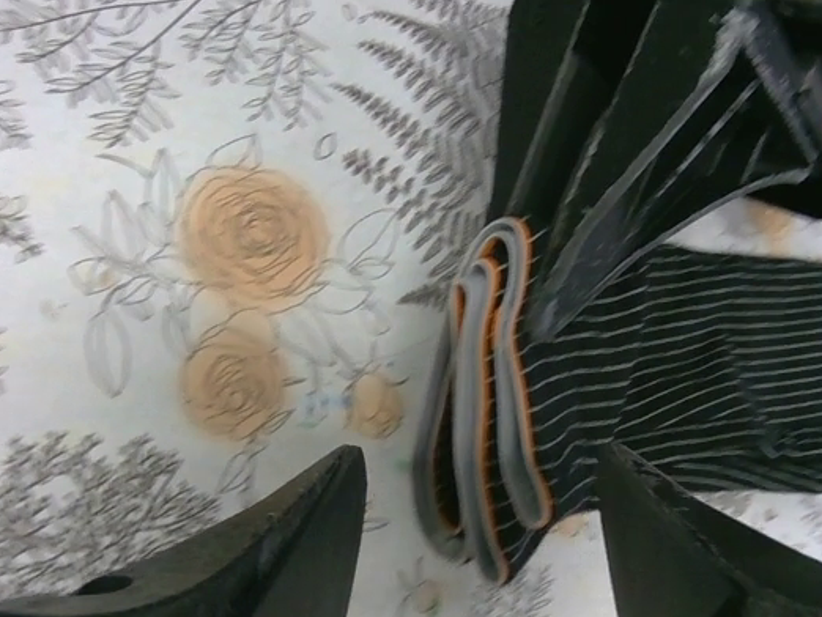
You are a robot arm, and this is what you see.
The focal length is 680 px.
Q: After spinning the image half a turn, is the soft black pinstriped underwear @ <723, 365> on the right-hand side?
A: no
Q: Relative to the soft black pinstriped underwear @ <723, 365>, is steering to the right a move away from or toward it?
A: toward
